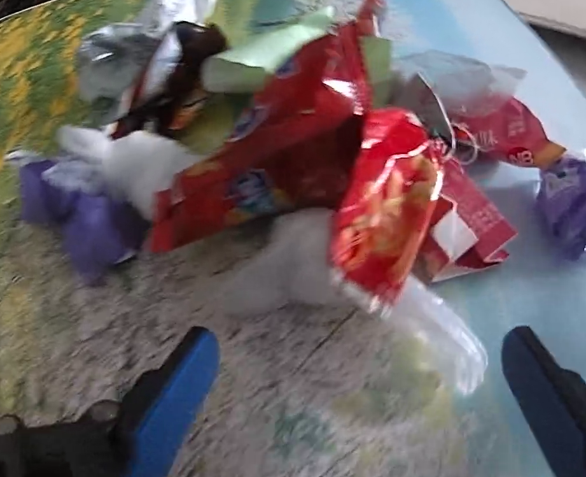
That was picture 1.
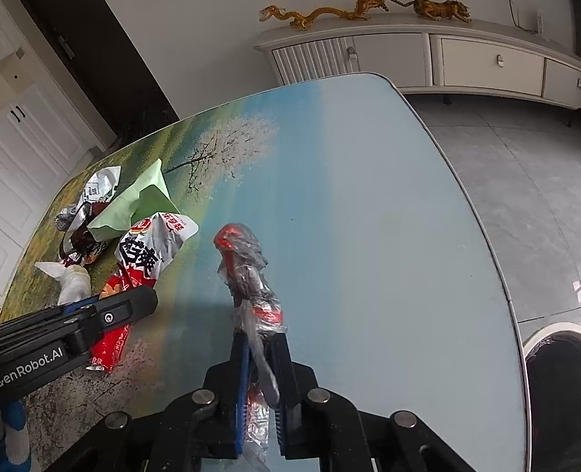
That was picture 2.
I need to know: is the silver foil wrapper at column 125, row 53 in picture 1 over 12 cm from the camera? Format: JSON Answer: {"value": true}
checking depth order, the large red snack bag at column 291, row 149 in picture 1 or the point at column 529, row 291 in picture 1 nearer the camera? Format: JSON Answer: {"value": "large red snack bag at column 291, row 149 in picture 1"}
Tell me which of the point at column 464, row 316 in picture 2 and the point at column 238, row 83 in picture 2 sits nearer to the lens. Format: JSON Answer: {"value": "point at column 464, row 316 in picture 2"}
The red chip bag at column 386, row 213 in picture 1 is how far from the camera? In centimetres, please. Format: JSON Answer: {"value_cm": 11}
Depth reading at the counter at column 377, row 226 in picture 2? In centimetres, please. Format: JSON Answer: {"value_cm": 16}
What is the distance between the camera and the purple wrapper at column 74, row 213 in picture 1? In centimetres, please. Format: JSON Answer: {"value_cm": 14}
